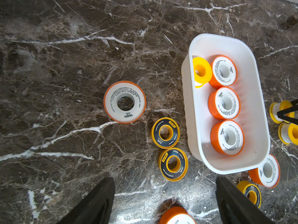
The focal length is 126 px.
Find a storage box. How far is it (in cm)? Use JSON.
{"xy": [253, 120], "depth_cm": 27.0}
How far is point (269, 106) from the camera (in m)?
0.359
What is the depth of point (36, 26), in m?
0.220
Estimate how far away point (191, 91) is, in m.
0.230
